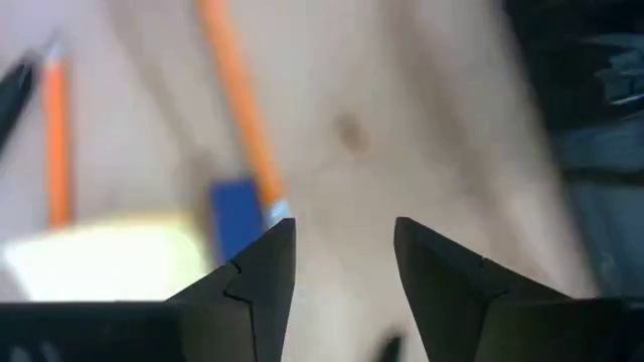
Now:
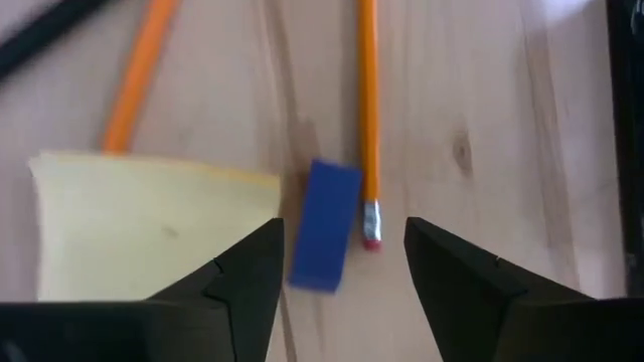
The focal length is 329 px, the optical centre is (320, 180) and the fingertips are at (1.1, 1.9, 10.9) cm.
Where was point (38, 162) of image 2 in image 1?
[6, 250]
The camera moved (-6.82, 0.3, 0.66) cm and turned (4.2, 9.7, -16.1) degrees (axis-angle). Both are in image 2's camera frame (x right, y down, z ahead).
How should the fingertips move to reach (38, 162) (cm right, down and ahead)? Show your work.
Same point in image 1: (6, 250)
Lens distortion: small
With the camera's turn undone = (6, 250) rotated by (-4.2, -9.7, 16.1) degrees = (-140, 173)
Disparity in x = -140 - 38 = -178 px
Pixels from centre = -140 - 320 = -460 px
Depth = (focal length · move right - pixels from centre · move ahead) / disparity = (329 · (-6.82) - (-460) · 0.66) / (-178) = (-2243.78 - (-303.6)) / (-178) = -1940.18 / (-178) = 10.9 cm
Right of the camera ≈ -9.5 cm
Down from the camera ≈ -0.6 cm
From the fingertips = (right, down, depth) - fingertips = (-9.5, -0.6, 10.9) - (1.1, 1.9, 10.9) = (-10.6, -2.5, 0.0) cm
Would the fingertips close on that exact spot? no
